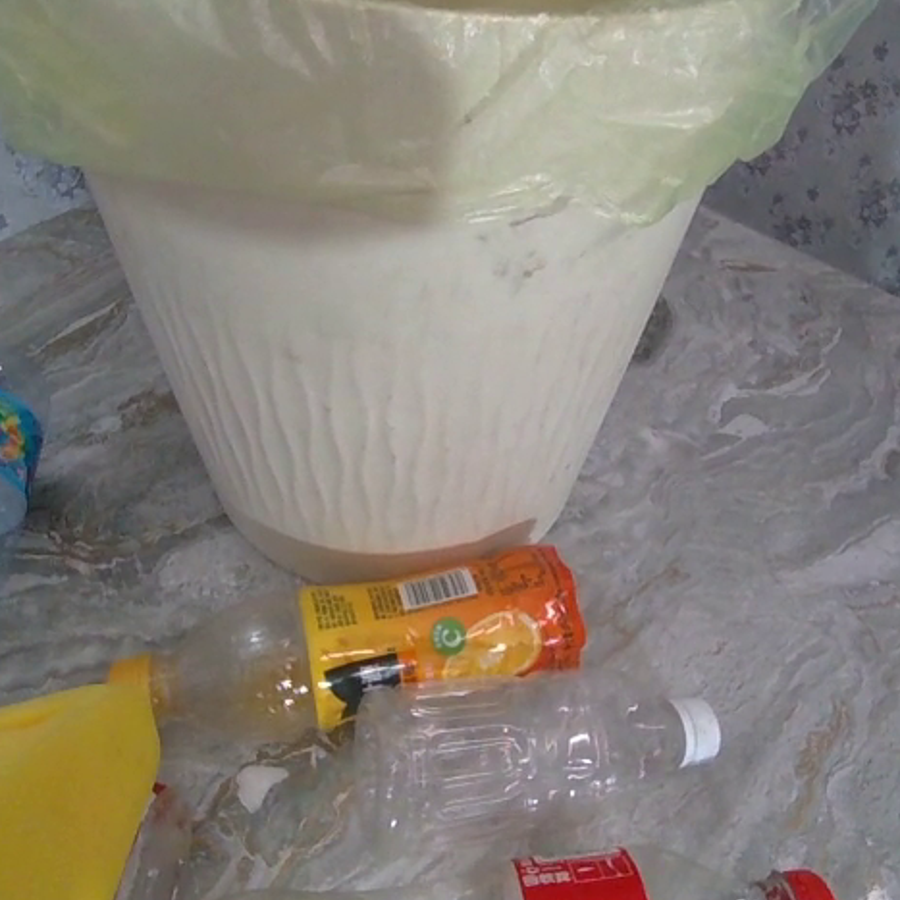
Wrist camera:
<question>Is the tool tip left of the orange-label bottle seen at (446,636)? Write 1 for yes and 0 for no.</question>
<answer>0</answer>
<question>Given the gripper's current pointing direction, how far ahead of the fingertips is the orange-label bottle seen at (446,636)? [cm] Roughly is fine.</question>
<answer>19 centimetres.</answer>
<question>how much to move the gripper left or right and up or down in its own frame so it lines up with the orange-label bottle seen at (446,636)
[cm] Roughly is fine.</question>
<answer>4 centimetres to the left, then 15 centimetres down.</answer>
